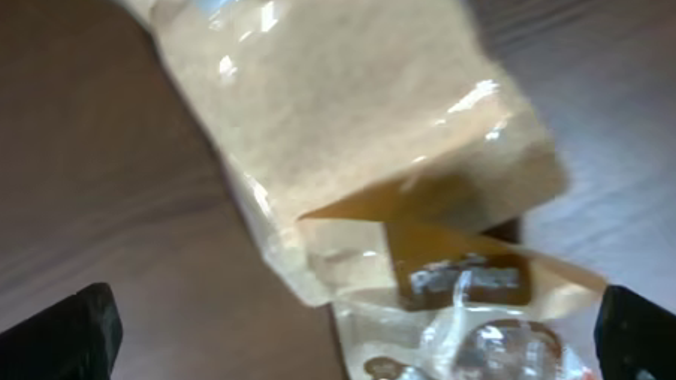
The distance from the fingertips to the beige grain bag at column 332, row 59 is 5.5 in.
